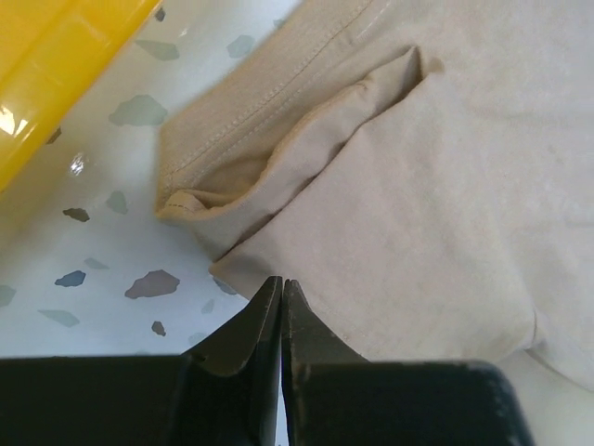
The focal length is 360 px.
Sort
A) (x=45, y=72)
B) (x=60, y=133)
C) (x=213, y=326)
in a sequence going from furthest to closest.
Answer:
1. (x=213, y=326)
2. (x=60, y=133)
3. (x=45, y=72)

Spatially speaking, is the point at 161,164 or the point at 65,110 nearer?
the point at 65,110

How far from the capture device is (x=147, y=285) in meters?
0.16

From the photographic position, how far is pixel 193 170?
0.14 m

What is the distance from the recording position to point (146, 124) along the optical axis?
5.46 inches

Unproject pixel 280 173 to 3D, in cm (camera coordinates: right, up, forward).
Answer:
(-0.9, 2.1, 14.3)

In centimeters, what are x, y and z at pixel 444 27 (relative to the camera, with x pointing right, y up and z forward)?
(6.7, 9.4, 16.9)

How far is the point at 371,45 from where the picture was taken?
160 millimetres

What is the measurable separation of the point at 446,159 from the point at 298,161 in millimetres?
84

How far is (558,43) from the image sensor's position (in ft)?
0.64

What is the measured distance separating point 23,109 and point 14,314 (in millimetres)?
106

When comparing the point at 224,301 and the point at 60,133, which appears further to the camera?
the point at 224,301

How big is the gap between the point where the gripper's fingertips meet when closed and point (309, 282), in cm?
3.1

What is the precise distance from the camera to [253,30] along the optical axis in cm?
14.2

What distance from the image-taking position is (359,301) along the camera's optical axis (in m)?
0.19

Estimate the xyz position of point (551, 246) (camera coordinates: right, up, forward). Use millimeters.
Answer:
(171, -14, 246)

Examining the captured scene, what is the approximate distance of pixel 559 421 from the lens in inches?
12.85

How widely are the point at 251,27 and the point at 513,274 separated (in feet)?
0.69

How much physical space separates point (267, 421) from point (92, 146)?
0.12 meters

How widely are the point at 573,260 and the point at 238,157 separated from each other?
25.3 cm

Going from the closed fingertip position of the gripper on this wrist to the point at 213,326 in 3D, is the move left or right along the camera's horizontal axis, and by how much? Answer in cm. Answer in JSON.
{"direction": "left", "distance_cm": 3.5}

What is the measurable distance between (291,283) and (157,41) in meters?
0.10

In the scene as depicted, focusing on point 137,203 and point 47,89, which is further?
point 137,203

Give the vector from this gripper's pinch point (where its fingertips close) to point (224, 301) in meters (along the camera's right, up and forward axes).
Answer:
(-0.030, -0.012, 0.025)

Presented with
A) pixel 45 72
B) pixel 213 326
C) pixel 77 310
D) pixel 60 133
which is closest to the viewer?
pixel 45 72

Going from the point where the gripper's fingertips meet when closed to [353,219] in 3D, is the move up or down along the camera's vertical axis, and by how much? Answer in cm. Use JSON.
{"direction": "up", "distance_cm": 2.7}

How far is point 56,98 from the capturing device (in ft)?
0.25
